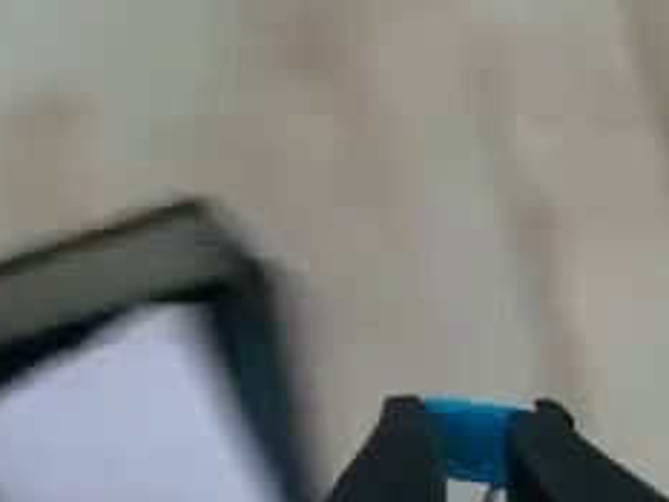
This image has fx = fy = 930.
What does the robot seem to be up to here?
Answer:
Moving a small gripped object
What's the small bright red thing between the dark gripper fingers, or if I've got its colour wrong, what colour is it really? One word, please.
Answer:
Blue
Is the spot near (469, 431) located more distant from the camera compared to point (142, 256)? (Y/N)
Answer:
N
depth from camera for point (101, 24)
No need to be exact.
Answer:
34 centimeters
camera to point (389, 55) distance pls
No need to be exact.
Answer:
30 centimeters
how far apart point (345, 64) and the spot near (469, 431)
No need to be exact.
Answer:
22 centimeters
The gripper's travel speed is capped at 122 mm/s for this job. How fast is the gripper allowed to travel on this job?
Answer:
It may travel at up to 122 mm/s.
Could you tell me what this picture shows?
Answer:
A dark gripper holds a small object above a blurry, pale, wood-like surface, with part of a dark-rimmed container with a pale interior at the left.
